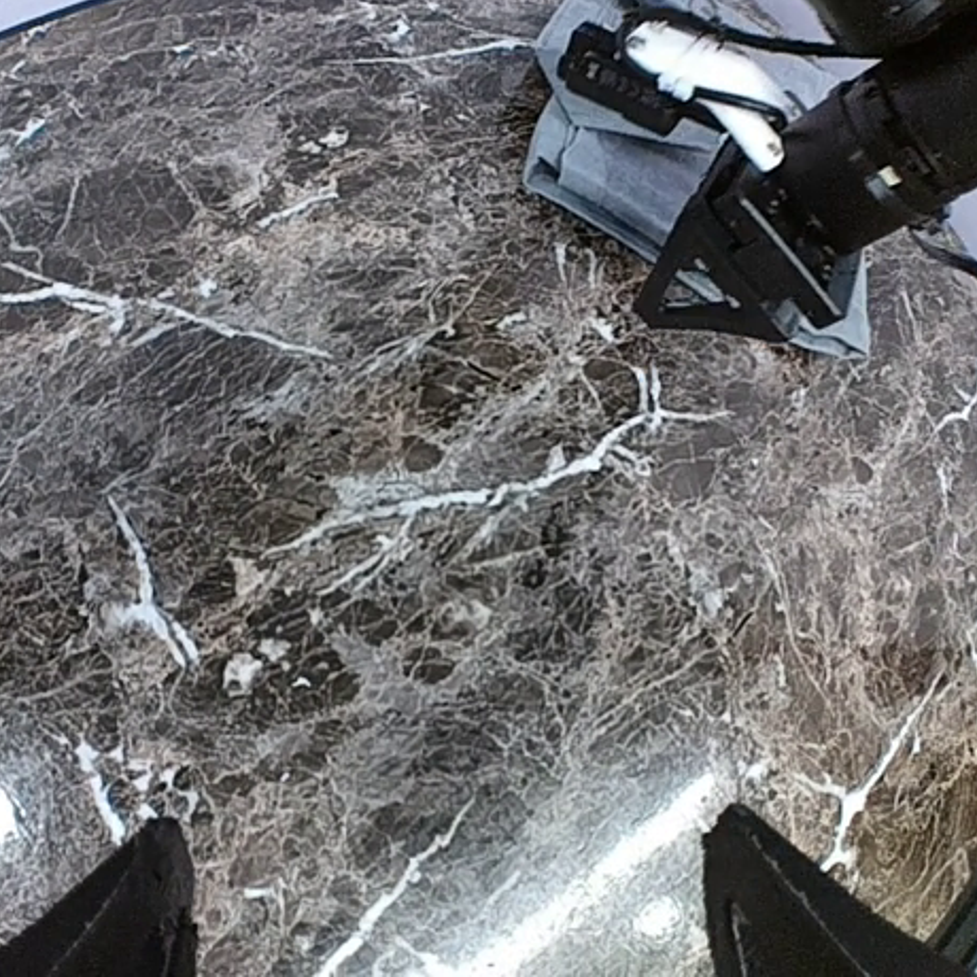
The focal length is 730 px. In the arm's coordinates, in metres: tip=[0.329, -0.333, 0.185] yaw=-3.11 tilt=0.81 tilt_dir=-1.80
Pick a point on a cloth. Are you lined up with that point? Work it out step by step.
Cloth: pixel (625, 179)
Going straight down, the gripper lands at: (328, 781)
Offset right in the image ≈ 0.137 m
Offset up in the image ≈ 0.280 m
Image right, in the arm's axes = (cos(yaw), sin(yaw)) = (cos(-3.11), sin(-3.11)) = (-1.000, -0.032)
Image up, in the arm's axes = (-sin(yaw), cos(yaw)) = (0.032, -1.000)
Move = offset right × image right + offset up × image up = 0.137 × (-1.000, -0.032) + 0.280 × (0.032, -1.000) = (-0.128, -0.284) m
Goal = tip + move = (0.329, -0.333) + (-0.128, -0.284) = (0.201, -0.617) m
Distance to move = √((-0.128)² + (-0.284)²) = 0.312 m
Lined up (within 0.02 m)? 0.312 ≥ 0.02, so no
